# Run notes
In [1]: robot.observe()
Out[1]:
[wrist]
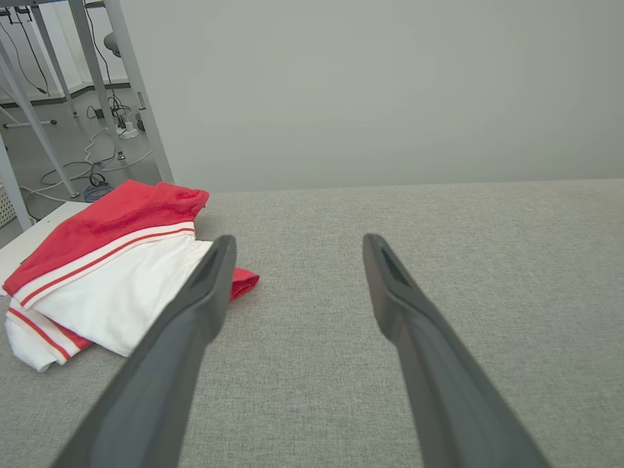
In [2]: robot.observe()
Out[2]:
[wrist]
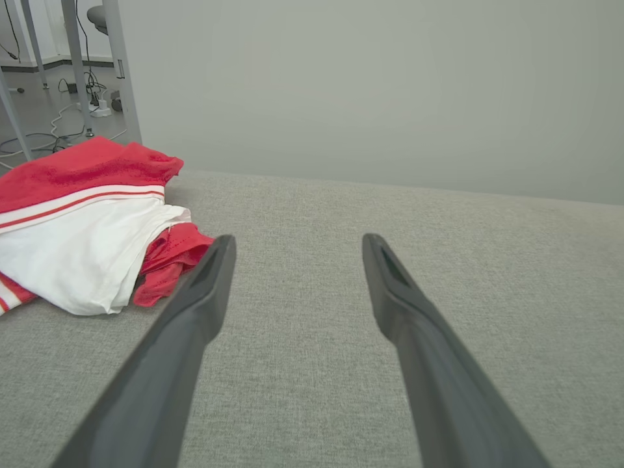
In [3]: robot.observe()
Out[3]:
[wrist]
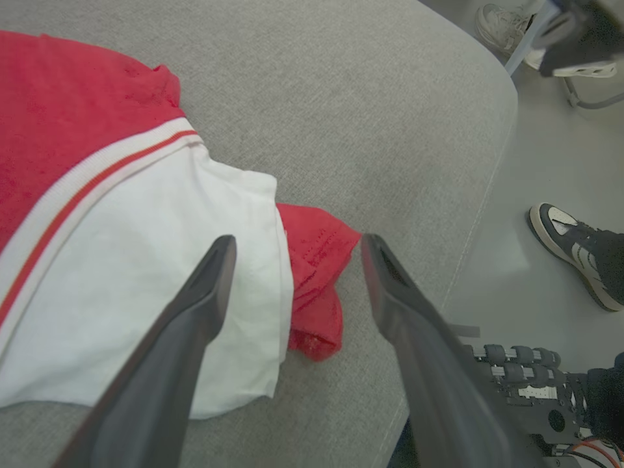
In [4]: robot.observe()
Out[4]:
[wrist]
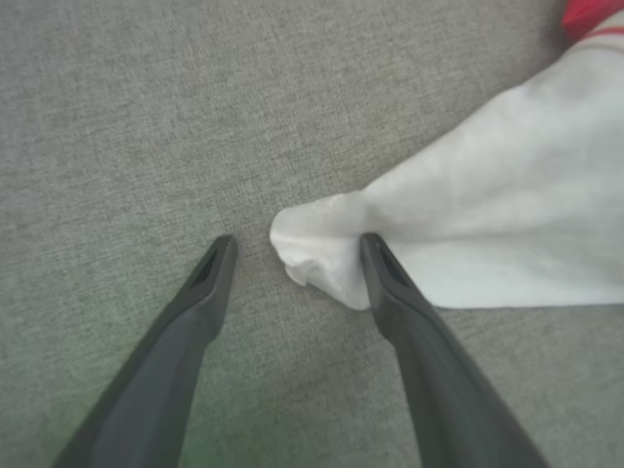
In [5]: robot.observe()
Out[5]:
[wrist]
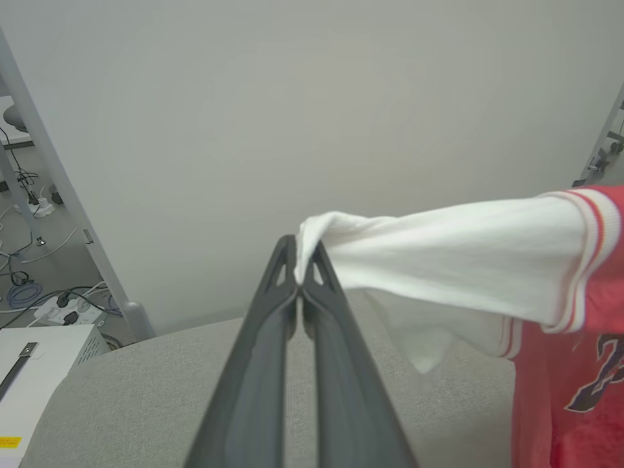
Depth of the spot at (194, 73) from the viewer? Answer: about 0.471 metres
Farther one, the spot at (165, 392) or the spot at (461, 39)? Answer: the spot at (461, 39)
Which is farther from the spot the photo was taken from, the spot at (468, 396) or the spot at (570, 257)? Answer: the spot at (468, 396)
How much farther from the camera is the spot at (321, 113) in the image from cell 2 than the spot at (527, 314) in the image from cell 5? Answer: 0.490 metres
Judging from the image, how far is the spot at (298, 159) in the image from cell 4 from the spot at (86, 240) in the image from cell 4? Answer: about 0.067 metres
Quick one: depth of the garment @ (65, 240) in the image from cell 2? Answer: about 0.234 metres
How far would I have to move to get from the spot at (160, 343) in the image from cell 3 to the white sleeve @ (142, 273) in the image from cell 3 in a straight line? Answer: about 0.093 metres
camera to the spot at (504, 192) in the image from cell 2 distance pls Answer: about 0.741 metres
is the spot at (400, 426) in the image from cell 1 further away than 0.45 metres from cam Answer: nope
